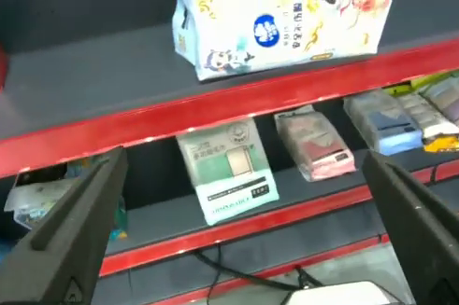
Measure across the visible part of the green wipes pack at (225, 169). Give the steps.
Physical size ≈ 17.7 cm
Edge pixels: (191, 181), (265, 156)
Apparent size = √((265 - 191)² + (181 - 156)²) = 78 px
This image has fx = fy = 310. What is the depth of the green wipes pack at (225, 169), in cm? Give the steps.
Distance from the camera = focal length · physical size / apparent size = 310 · 17.7 / 78 = 70.3 cm
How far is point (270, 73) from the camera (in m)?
0.351
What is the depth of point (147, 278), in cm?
111.9
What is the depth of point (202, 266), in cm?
113.0
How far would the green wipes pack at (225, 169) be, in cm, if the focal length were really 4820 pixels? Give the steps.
Distance from the camera = focal length · physical size / apparent size = 4820 · 17.7 / 78 = 1093.8 cm
